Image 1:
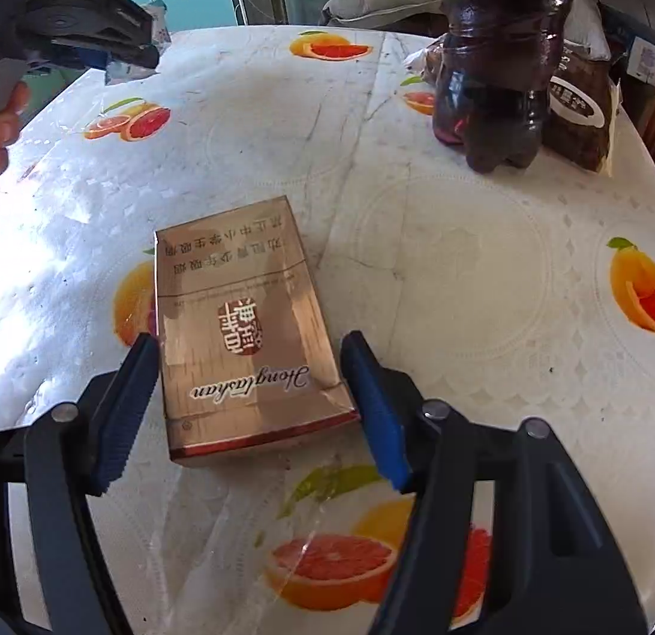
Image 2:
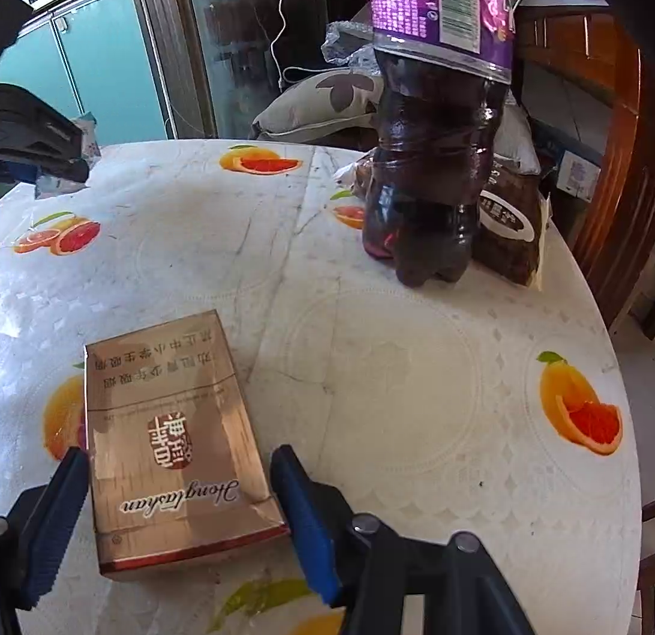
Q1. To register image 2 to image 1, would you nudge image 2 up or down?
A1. Up.

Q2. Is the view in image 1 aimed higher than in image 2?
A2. No.

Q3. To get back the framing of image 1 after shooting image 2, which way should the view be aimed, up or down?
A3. Down.

